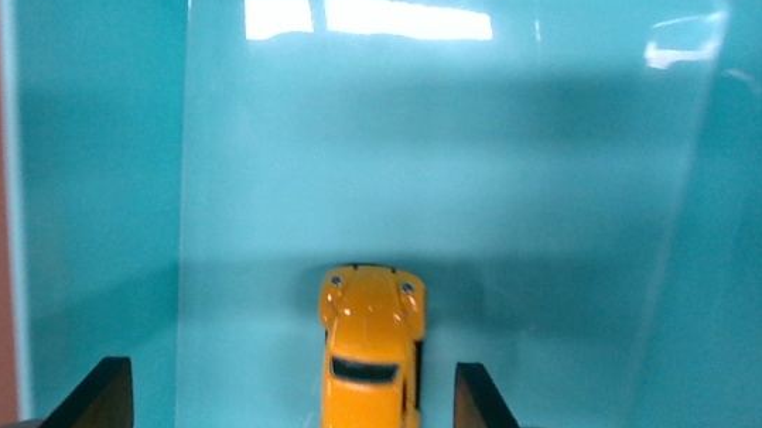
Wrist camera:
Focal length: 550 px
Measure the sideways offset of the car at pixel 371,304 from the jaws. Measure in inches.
right: 1.1
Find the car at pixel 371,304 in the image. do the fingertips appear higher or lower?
lower
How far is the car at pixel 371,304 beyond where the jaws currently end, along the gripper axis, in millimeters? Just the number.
76
